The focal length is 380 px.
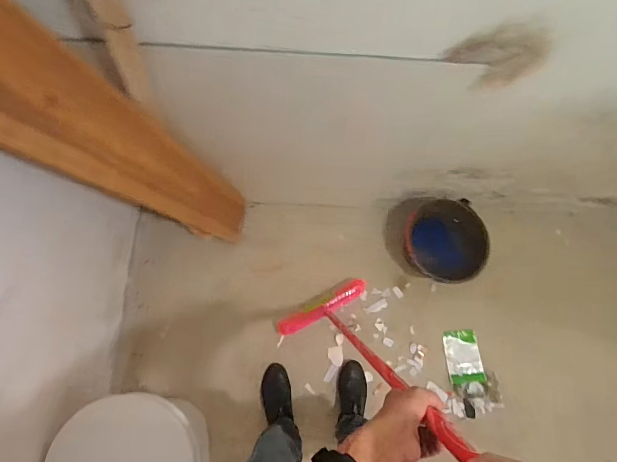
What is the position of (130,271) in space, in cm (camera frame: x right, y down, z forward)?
(-63.4, 14.3, 133.4)

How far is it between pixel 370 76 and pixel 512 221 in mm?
927

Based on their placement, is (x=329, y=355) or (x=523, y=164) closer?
(x=523, y=164)

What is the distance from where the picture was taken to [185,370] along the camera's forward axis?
1.320m

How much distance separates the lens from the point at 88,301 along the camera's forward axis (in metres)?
1.060

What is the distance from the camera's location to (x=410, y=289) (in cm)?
143.8

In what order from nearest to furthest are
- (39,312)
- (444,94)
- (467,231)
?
(39,312) → (444,94) → (467,231)

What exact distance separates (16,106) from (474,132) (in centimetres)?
114.1

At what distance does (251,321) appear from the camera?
139.3 cm

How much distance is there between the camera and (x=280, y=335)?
4.527 ft

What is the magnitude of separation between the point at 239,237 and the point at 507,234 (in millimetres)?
1154

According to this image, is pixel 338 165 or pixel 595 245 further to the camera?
pixel 595 245

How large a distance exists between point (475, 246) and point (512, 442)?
858 mm

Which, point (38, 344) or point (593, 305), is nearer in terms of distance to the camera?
point (38, 344)

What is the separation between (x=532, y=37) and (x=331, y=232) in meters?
0.898

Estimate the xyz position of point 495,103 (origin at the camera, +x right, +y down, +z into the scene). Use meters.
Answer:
(0.526, -0.362, 1.096)

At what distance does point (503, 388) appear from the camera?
5.202 ft

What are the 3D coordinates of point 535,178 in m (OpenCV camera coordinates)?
(0.752, -0.174, 1.290)

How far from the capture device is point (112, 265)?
1141mm

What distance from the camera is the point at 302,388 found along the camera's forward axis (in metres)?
1.332

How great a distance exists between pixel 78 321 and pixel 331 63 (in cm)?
107.2

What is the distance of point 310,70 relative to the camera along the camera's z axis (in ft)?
4.051

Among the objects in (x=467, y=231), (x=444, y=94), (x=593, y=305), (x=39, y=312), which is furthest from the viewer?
(x=593, y=305)
